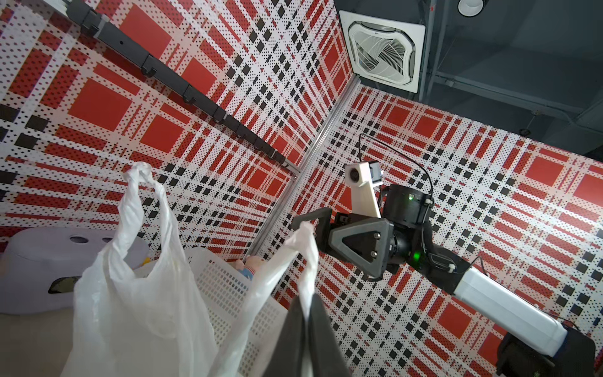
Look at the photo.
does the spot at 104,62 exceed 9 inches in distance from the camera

Yes.

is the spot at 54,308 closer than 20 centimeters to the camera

No.

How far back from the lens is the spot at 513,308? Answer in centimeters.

33.6

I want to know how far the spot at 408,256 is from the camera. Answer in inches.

13.9

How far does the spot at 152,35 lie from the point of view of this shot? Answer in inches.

15.4

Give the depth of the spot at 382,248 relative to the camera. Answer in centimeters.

26.3

